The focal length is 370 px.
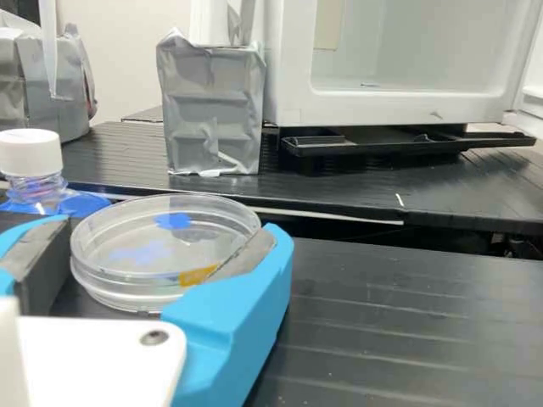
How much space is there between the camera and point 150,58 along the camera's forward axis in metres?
1.123

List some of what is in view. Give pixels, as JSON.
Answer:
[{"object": "white-capped bottle", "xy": [31, 155]}]
